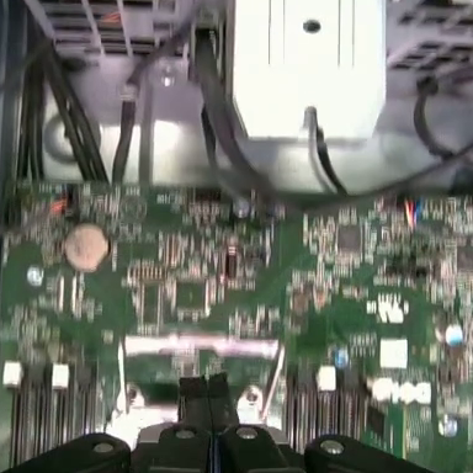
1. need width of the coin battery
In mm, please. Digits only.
22
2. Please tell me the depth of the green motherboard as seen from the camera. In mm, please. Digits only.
228
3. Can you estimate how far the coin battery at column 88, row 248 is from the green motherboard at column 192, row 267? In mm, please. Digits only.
49
